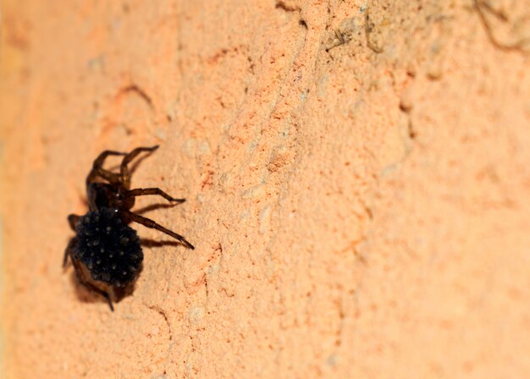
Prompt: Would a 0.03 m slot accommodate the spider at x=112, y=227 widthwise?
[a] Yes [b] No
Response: [a] Yes

